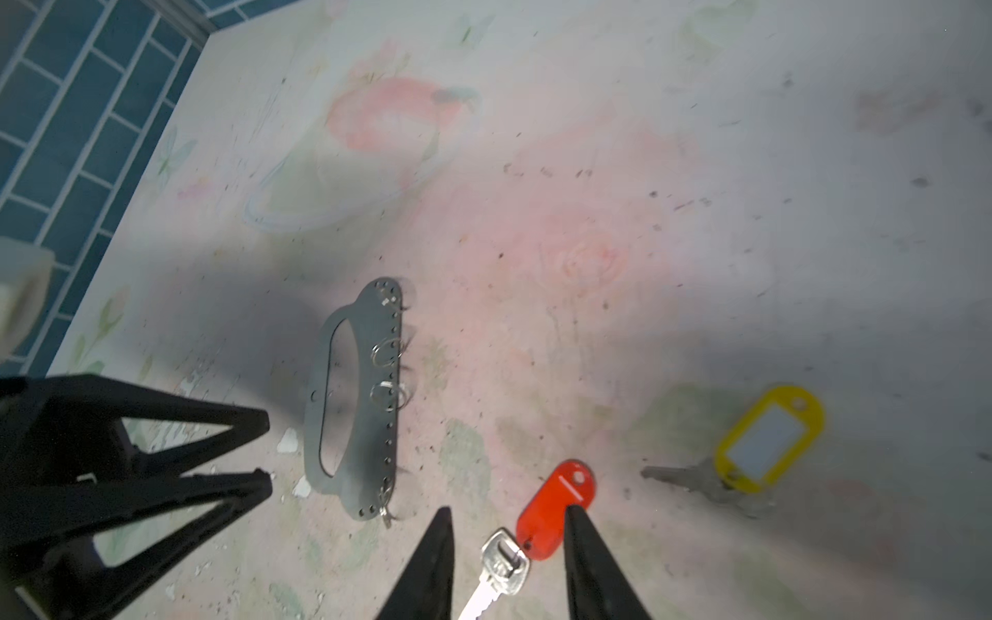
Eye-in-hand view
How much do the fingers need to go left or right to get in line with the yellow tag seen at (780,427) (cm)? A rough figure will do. 12 to the right
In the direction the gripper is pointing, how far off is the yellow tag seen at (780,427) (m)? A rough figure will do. 0.05
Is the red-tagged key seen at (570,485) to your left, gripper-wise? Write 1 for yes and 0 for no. 0
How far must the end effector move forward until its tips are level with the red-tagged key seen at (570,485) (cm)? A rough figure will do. 6
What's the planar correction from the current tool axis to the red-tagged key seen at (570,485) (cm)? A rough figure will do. 3 to the right and 6 down
